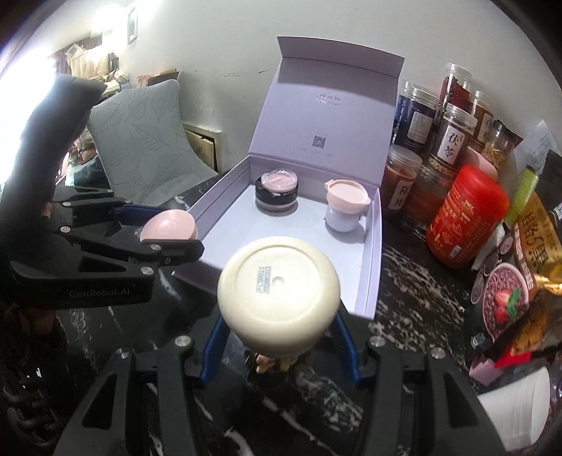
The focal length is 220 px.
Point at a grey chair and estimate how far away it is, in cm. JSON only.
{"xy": [140, 140], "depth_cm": 64.4}
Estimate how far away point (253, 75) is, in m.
0.54
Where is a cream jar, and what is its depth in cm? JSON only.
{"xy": [279, 294], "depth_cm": 8.1}
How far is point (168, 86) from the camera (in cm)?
64.6
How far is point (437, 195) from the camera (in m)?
0.28
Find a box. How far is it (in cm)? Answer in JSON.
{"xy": [372, 266], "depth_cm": 22.3}
